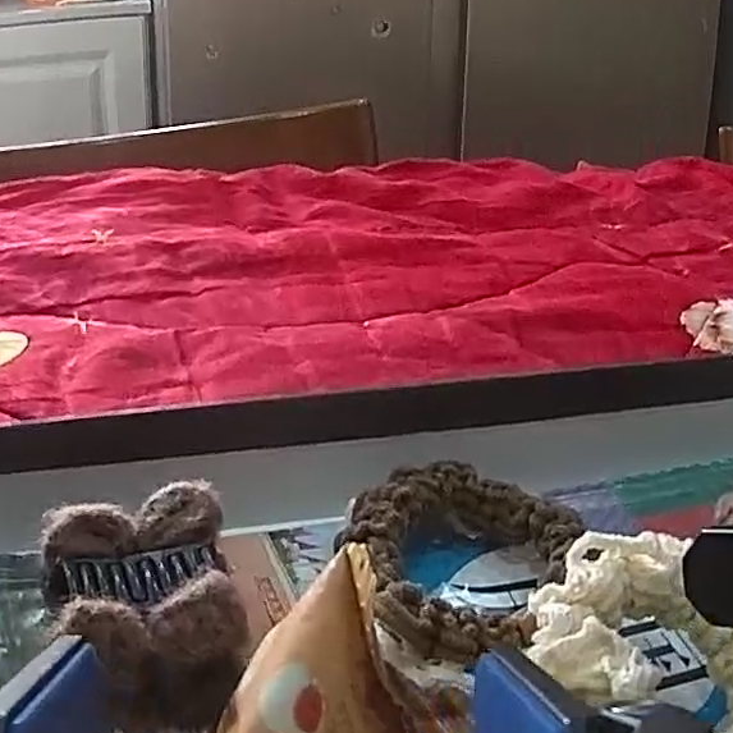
Does the right half of the photo contain more or less of the brown plush hair clip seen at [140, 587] than the left half?
Answer: less
One statement says the brown plush hair clip is right of the image centre; another says it is left. Which should be accepted, the first or the second?
Answer: the second
